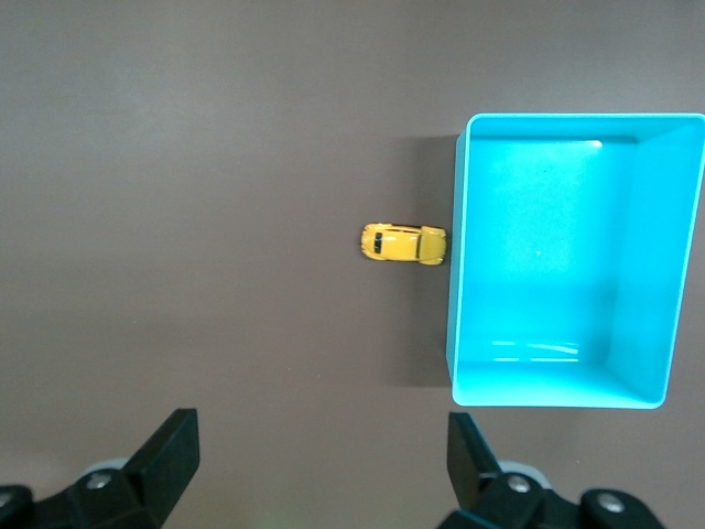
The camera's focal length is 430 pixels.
[request] hey, in this photo is the yellow beetle car on the left or right side of the turquoise bin located at (576, 204)?
A: right
B: left
[reply] B: left
[request] Hey, quick question: would the yellow beetle car be too wide for the gripper if the fingers open to 7 centimetres?
A: No
B: Yes
[reply] A: No
